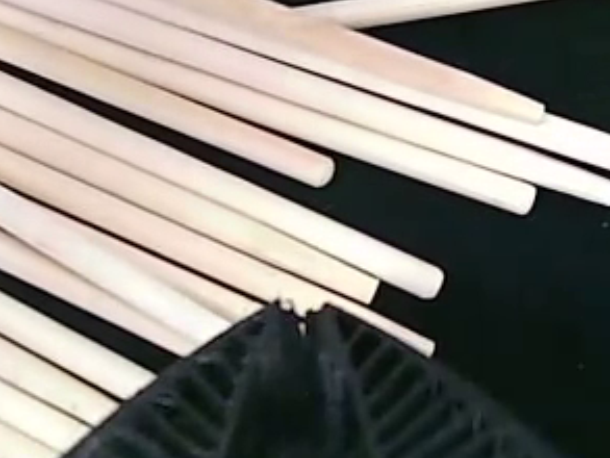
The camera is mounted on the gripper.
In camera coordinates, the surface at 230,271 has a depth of 15 cm.
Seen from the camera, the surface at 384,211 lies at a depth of 16 cm.
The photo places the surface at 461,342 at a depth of 16 cm.
